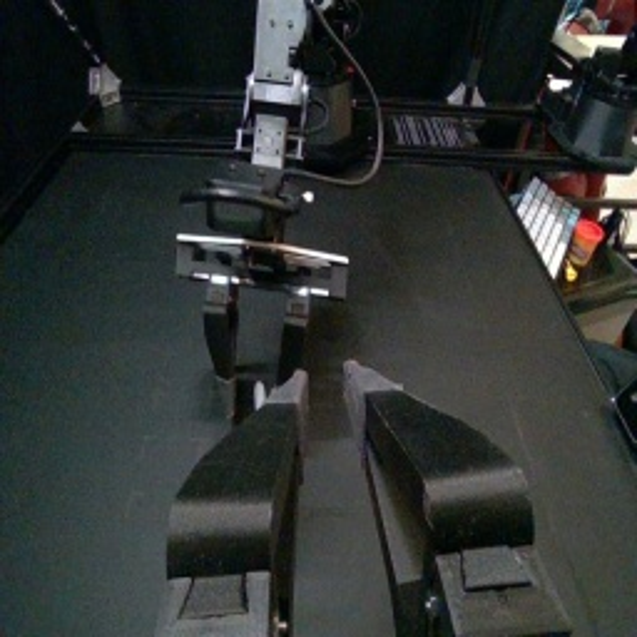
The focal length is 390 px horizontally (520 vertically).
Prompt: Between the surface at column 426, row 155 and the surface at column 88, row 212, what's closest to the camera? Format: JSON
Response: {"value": "surface at column 88, row 212"}

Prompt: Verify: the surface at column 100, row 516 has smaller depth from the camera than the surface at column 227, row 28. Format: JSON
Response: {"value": true}

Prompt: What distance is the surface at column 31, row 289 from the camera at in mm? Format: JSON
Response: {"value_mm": 456}

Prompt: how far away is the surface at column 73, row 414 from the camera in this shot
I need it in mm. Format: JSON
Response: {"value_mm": 367}

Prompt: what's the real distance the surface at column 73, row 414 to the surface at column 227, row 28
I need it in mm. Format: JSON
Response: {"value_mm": 619}

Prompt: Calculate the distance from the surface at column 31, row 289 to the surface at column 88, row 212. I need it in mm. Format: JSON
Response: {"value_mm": 126}

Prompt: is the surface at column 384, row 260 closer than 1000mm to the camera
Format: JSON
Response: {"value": true}

